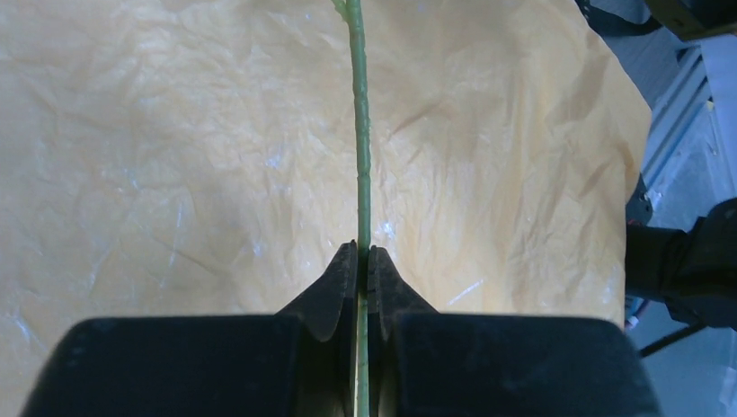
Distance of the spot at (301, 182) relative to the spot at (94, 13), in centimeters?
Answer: About 11cm
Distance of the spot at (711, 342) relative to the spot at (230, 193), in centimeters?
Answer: About 67cm
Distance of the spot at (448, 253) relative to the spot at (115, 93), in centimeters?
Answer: About 20cm
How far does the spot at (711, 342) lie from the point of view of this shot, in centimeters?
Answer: About 53cm
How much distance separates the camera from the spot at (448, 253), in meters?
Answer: About 0.26m
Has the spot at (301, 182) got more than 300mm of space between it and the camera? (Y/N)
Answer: N
